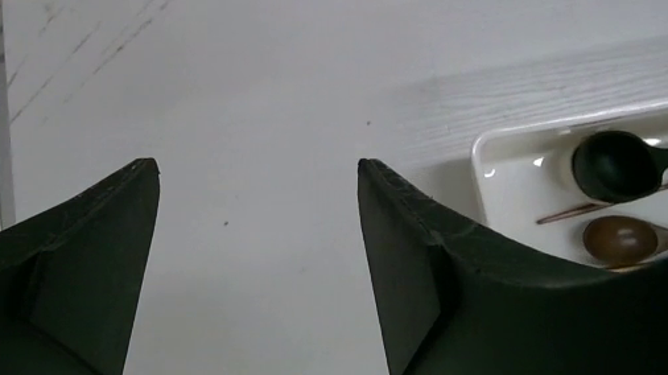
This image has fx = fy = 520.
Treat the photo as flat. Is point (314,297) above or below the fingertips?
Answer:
below
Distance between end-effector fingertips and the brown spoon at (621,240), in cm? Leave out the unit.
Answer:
30.9
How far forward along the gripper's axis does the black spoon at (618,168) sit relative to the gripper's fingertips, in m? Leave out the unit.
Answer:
0.094
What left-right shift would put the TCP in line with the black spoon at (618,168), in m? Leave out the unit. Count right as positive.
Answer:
+0.224
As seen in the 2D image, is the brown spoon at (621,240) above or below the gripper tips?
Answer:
below
